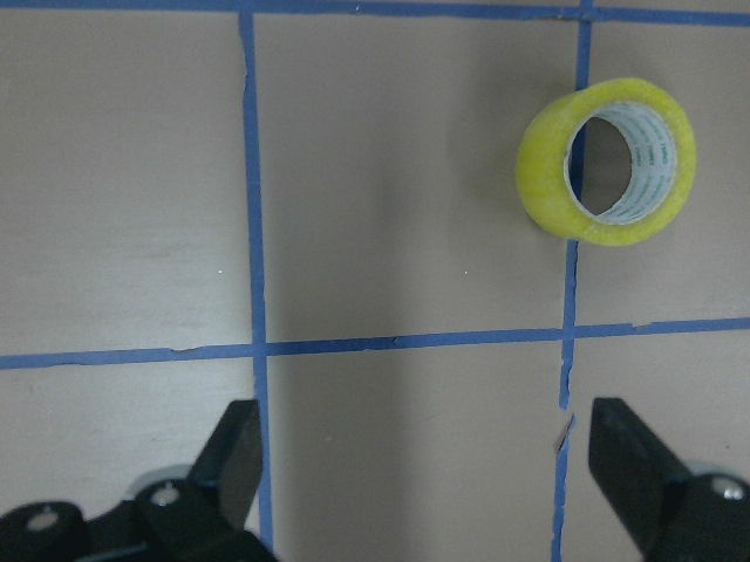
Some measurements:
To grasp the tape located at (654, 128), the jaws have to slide right.
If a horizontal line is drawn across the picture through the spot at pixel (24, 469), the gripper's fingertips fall above it.
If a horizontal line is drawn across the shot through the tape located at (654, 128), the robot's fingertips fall below it.
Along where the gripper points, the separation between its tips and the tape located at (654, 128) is 23.1cm.
